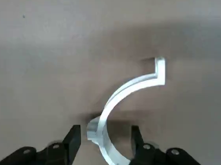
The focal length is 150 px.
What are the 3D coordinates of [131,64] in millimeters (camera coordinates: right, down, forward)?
(19, -17, 140)

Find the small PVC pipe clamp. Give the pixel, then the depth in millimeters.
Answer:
[129, 84], 135 millimeters

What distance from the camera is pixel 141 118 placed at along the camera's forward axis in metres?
0.155

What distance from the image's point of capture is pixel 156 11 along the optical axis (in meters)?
0.125

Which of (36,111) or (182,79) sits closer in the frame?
(182,79)

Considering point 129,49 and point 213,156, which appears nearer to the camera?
point 129,49

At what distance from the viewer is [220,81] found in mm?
134

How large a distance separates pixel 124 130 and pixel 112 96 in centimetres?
4.3

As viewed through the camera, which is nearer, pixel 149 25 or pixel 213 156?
pixel 149 25

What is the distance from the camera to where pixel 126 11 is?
128 millimetres

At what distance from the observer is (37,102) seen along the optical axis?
165 mm

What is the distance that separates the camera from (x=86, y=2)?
0.130 metres

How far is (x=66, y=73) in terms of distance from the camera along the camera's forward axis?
15.1cm

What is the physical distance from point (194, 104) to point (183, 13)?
8.3 cm

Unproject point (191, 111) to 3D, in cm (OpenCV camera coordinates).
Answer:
(7.9, 2.8, 14.6)

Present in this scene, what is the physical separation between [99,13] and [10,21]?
8.4 cm

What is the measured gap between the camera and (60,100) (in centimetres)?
16.0

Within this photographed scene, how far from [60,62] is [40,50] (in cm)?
2.2
